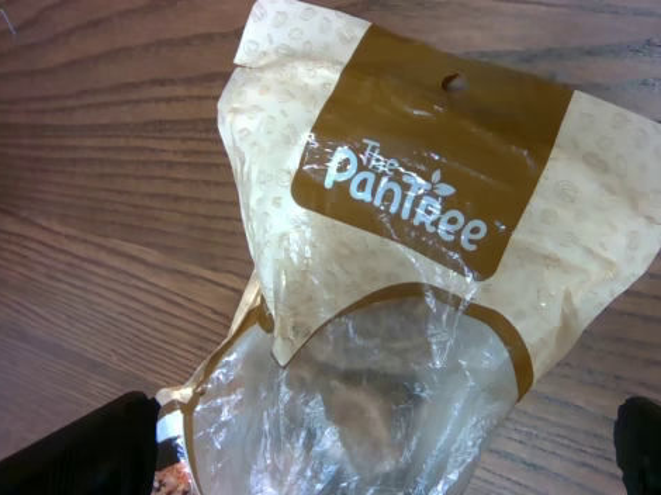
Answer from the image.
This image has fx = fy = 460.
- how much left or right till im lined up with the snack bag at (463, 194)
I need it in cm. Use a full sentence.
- Seen from the wrist camera, the snack bag at (463, 194) is offset from the fingertips by 1.9cm to the right.
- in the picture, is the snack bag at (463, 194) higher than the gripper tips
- Yes.
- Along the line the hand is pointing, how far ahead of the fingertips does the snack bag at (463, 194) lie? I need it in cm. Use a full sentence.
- The forward distance from the fingertips along the tool axis to the snack bag at (463, 194) is 6.1cm.
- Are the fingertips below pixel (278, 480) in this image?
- No.
